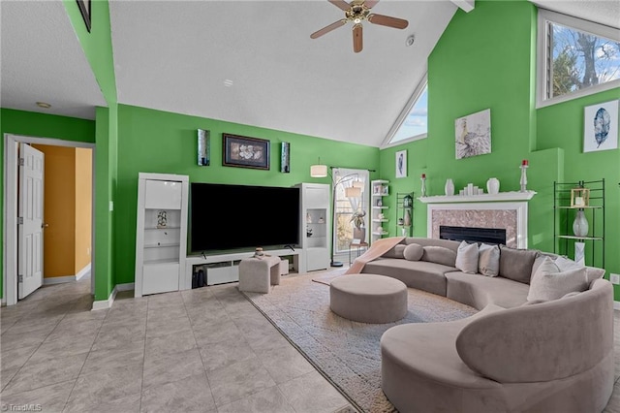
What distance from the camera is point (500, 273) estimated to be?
3.56m

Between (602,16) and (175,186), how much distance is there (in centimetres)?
597

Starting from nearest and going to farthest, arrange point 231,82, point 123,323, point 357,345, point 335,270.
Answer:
point 357,345 < point 123,323 < point 231,82 < point 335,270

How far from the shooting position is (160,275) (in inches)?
162

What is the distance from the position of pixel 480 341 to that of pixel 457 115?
15.5ft

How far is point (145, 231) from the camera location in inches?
169

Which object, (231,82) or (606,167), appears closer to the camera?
(606,167)

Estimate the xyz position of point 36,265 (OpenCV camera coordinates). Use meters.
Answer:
(-4.02, 0.86, 4.14)

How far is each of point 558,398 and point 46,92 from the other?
490 cm

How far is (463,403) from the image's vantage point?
1.45 metres

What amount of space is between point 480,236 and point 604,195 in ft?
5.22

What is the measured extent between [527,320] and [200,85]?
491cm

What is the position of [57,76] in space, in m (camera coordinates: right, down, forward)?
(-2.33, -1.20, 2.60)

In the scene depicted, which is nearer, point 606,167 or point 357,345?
point 357,345

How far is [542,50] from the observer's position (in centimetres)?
423

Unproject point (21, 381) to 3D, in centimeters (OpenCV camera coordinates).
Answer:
(-209, 127, 204)

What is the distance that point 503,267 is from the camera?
351 cm

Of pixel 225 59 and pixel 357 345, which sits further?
pixel 225 59

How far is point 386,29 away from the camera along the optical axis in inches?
183

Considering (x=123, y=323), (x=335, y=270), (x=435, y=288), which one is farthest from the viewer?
(x=335, y=270)

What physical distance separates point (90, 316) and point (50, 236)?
7.42 feet

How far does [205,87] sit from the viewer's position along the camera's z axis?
4.57 m

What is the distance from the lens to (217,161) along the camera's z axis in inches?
199
